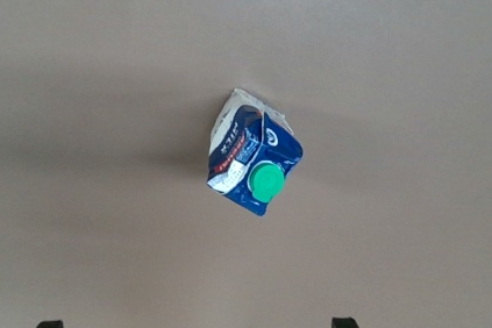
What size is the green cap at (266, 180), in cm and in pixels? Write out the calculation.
Physical size ≈ 3.5 cm
Edge pixels: (252, 195), (279, 168)
Size in pixels = √((279 − 252)² + (195 − 168)²) = 38 px
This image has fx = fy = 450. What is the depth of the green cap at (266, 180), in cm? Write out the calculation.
Distance from the camera = focal length × physical size ÷ size in pixels = 450 × 3.5 ÷ 38 = 41.4 cm
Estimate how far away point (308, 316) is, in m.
0.69
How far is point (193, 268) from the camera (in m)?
0.66
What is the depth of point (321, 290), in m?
0.68
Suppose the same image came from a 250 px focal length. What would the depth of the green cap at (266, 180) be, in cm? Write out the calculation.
Distance from the camera = focal length × physical size ÷ size in pixels = 250 × 3.5 ÷ 38 = 23.0 cm
